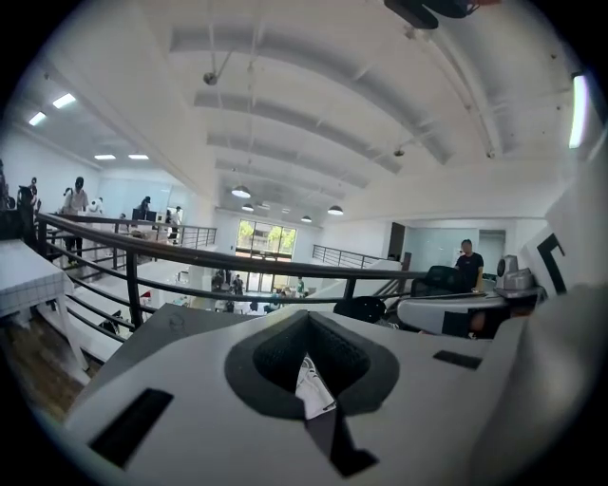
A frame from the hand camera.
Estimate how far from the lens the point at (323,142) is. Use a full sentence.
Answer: Seen from the camera, the point at (323,142) lies at a depth of 340cm.
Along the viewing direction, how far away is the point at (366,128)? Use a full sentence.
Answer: The estimated depth of the point at (366,128) from the camera is 263cm.
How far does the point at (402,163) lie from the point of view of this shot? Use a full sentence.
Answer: The distance from the camera to the point at (402,163) is 347cm.
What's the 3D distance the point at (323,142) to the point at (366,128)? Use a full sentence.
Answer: The Euclidean distance from the point at (323,142) to the point at (366,128) measures 119cm.
